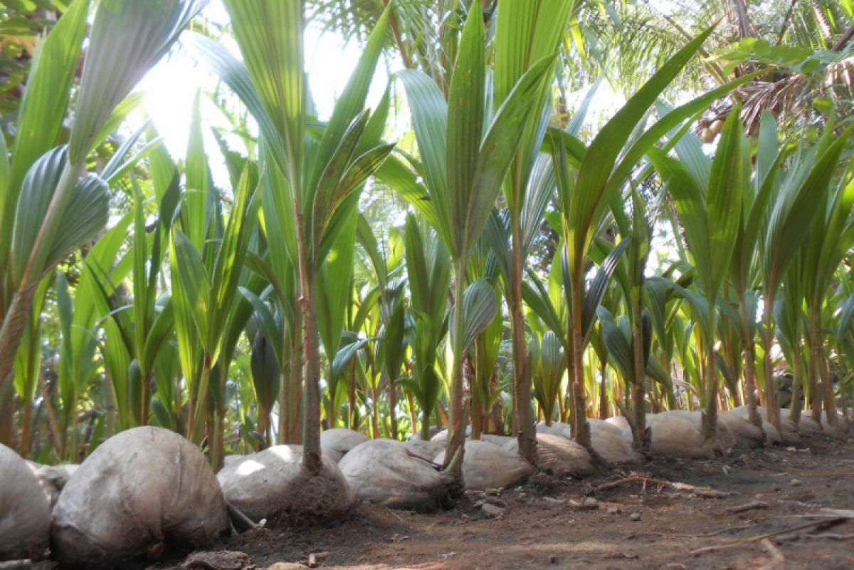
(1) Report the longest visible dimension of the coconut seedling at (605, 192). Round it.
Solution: 0.9m
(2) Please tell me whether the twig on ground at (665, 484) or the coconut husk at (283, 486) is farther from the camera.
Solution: the twig on ground
